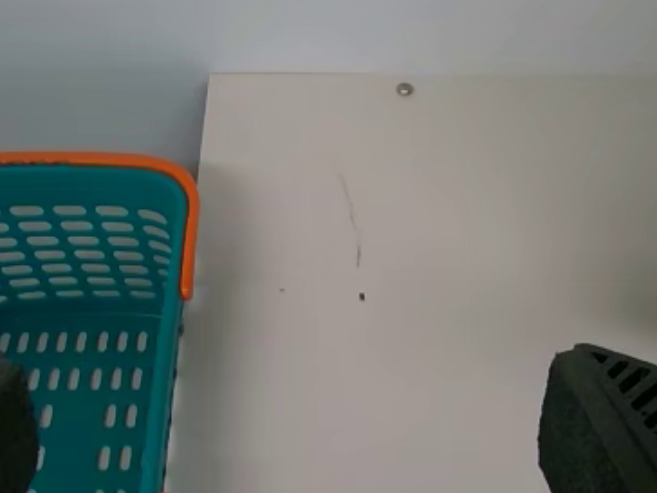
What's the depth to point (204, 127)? roughly 59.4cm
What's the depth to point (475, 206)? roughly 54.7cm
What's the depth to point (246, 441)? roughly 44.6cm
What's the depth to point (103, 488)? roughly 51.6cm
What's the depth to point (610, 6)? roughly 56.9cm
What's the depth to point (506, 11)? roughly 57.5cm
